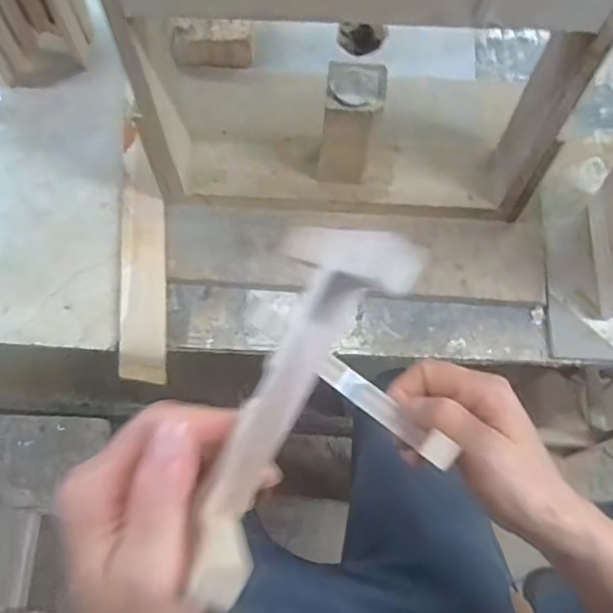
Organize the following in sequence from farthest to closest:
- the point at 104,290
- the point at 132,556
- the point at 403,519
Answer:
the point at 104,290 > the point at 403,519 > the point at 132,556

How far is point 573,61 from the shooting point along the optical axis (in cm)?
47.8

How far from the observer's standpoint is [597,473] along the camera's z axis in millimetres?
1194

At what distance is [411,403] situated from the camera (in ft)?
1.170

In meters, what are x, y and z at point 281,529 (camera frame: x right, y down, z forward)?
(-0.053, 0.468, 1.109)

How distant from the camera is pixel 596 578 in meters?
0.338

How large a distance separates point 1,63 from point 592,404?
45.54 inches

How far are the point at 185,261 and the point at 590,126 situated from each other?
529 mm

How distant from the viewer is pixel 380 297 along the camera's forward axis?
63.5 cm

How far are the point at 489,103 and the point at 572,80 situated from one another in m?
0.250

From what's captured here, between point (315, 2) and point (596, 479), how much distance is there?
1156 mm

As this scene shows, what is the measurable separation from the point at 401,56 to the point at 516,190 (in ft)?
0.878

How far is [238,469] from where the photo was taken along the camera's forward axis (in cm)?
24.2

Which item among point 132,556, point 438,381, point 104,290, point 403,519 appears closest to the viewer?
point 132,556

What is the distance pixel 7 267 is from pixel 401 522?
1.706 ft

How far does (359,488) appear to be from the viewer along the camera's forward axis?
23.60 inches

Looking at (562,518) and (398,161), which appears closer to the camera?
(562,518)

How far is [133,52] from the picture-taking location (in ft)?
1.522

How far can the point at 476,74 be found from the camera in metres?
0.756

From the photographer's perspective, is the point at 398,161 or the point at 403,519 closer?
the point at 403,519

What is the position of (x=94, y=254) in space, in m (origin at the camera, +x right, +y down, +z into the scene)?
(-0.247, -0.059, 0.638)

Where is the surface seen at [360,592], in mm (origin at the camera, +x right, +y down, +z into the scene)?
(54, 283, 521)
